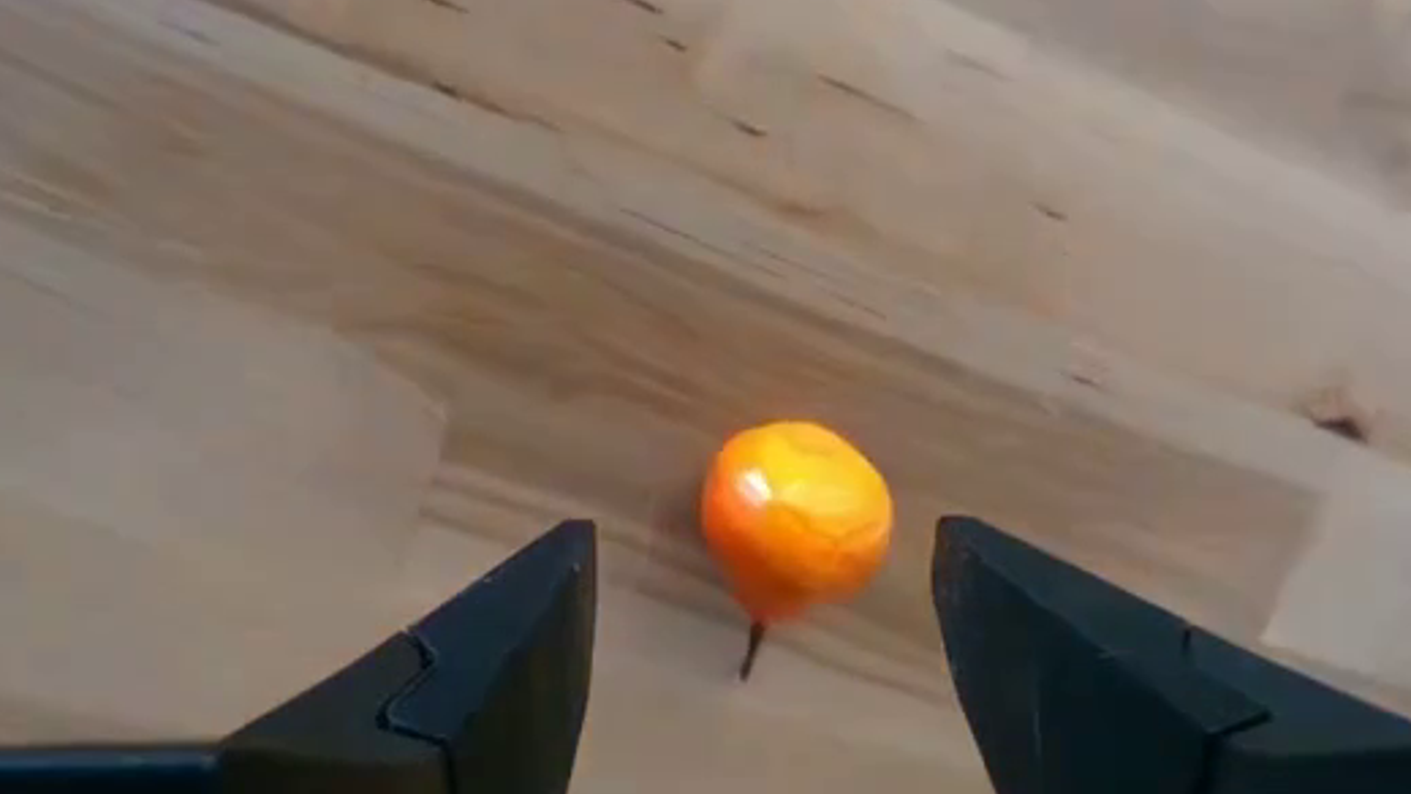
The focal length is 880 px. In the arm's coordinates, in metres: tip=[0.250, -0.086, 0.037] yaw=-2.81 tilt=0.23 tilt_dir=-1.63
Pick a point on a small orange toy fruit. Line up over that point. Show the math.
Small orange toy fruit: pixel (797, 496)
Going straight down, the gripper lands at: (740, 477)
Gap right in the image: about 0.009 m
Gap up in the image: about -0.003 m
Image right, in the arm's axes = (cos(yaw), sin(yaw)) = (cos(-2.81), sin(-2.81)) = (-0.946, -0.326)
Image up, in the arm's axes = (-sin(yaw), cos(yaw)) = (0.326, -0.946)
Move = gap right * image right + gap up * image up = 0.009 * (-0.946, -0.326) + (-0.003) * (0.326, -0.946) = (-0.009, 0.000) m
Goal = tip + move = (0.250, -0.086) + (-0.009, 0.000) = (0.241, -0.086) m
Distance to move = sqrt((-0.009)^2 + 0.000^2) = 0.009 m
Already lined up (within 0.02 m)? 0.009 < 0.02, so yes
